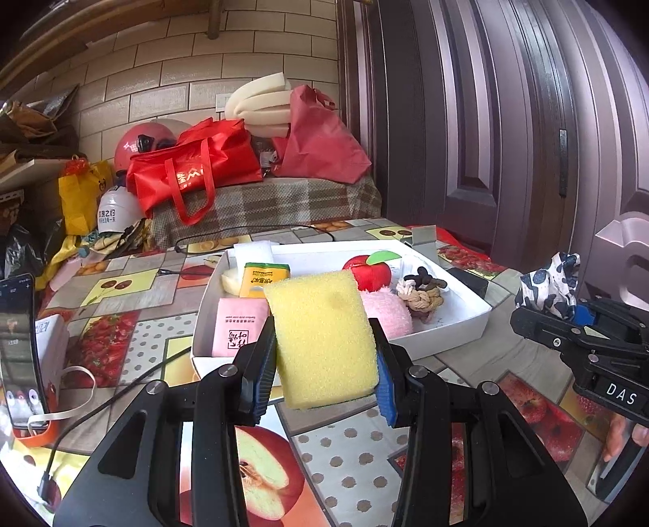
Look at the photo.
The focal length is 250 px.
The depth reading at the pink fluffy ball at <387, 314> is 9 inches.
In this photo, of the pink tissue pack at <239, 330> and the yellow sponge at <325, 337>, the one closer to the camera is the yellow sponge.
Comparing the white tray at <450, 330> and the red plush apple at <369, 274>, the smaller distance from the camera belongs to the white tray.
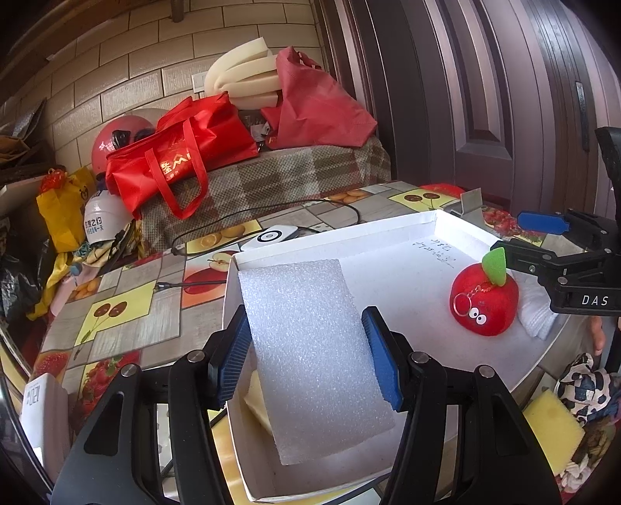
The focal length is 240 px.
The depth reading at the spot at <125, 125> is 19 inches.
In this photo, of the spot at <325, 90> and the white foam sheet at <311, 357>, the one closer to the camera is the white foam sheet at <311, 357>.
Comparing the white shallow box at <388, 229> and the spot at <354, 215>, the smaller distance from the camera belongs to the white shallow box at <388, 229>.
